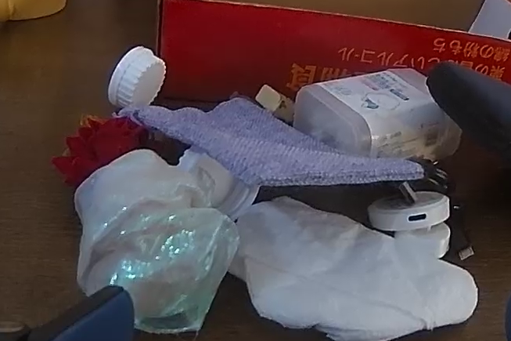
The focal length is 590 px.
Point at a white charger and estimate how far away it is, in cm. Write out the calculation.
Position in the image: (412, 212)
Endpoints: (380, 199), (449, 230)
Apparent size = sqrt((449 - 380)^2 + (230 - 199)^2) = 76 px
Physical size: about 3.8 cm
Distance from the camera = focal length * physical size / apparent size = 590 * 3.8 / 76 = 29.5 cm
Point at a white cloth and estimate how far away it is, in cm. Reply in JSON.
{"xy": [357, 279], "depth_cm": 23.9}
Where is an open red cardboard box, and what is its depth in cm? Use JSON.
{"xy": [372, 52], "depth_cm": 38.2}
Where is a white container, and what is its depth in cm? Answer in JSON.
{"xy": [372, 114], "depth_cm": 31.6}
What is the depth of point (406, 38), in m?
0.380
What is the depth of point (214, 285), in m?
0.210
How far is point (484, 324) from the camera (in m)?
0.243
